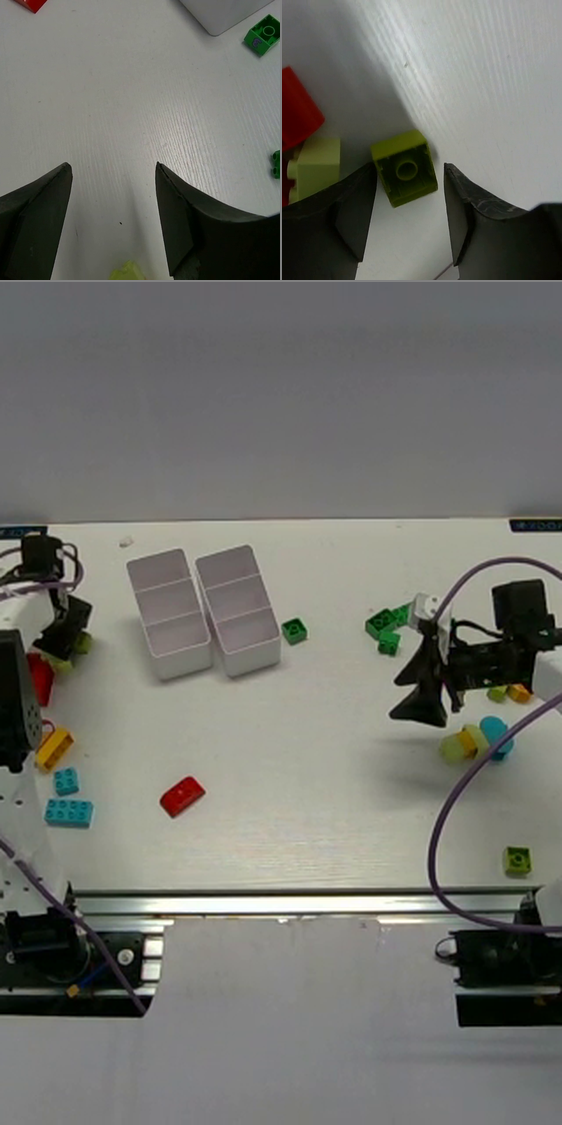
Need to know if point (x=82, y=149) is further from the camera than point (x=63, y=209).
yes
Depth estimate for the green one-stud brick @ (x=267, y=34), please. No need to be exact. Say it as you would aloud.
twenty-nine centimetres
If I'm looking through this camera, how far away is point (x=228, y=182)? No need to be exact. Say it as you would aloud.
twenty-six centimetres
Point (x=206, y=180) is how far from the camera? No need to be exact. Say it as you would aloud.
twenty-six centimetres
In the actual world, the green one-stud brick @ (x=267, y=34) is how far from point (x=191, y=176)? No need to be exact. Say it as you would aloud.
twenty centimetres
